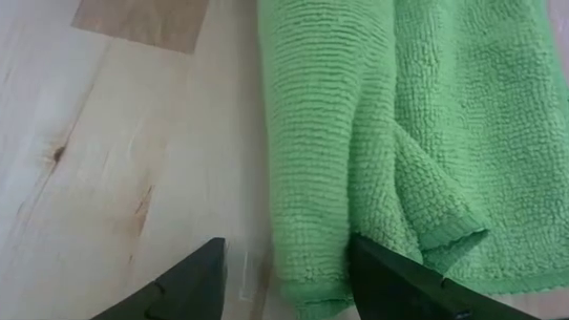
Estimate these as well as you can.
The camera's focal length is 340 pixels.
is it lined up with the green towel at pixel (428,129) within 3 cm or not
a. No
b. Yes
=> a
how much further forward from the gripper tips to the green towel at pixel (428,129)
=> 1.4 cm
